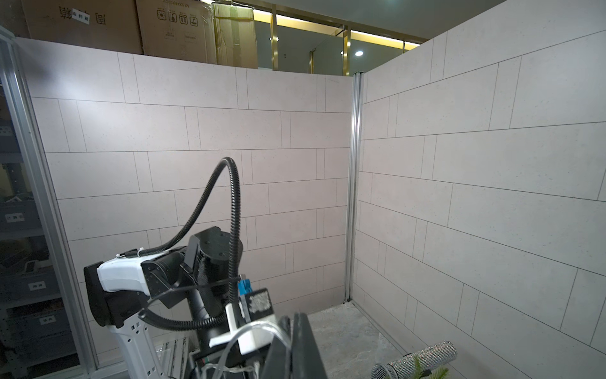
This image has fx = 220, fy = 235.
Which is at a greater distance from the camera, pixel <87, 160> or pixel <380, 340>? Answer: pixel <380, 340>
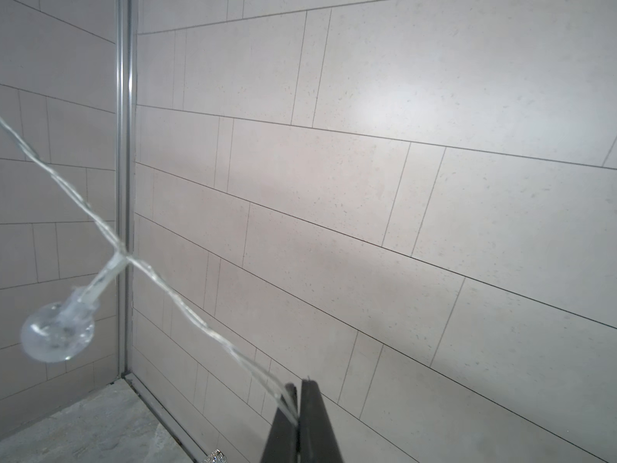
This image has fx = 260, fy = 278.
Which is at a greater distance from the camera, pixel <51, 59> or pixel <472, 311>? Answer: pixel <51, 59>
